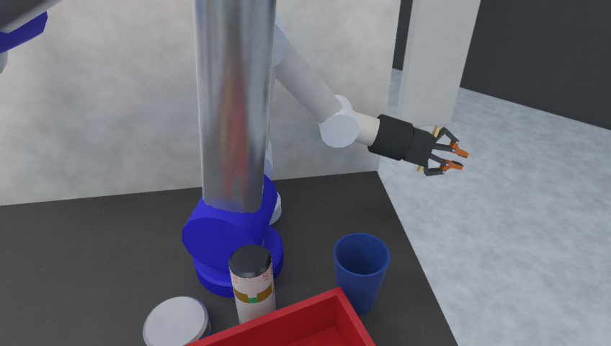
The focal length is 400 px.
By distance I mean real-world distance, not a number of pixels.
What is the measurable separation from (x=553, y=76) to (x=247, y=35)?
2.589m

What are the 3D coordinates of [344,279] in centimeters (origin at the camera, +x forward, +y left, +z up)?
(52.3, -5.2, -14.0)

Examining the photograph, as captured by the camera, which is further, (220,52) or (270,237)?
(270,237)

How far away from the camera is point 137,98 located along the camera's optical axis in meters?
0.697

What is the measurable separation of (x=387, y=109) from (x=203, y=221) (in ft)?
7.240

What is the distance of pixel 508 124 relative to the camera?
7.907 ft

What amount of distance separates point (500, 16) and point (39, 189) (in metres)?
2.578

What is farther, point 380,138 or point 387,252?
point 380,138

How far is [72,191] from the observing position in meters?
0.796

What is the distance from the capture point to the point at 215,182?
0.501 meters

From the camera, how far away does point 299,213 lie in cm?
74.5

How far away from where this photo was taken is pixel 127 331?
55.8 centimetres

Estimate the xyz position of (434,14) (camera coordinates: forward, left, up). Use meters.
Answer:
(1.991, -0.645, 0.793)

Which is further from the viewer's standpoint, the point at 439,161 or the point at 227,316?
the point at 439,161

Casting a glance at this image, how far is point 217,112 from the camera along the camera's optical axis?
1.428 feet

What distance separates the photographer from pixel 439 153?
2.175 m

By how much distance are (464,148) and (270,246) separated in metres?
1.854
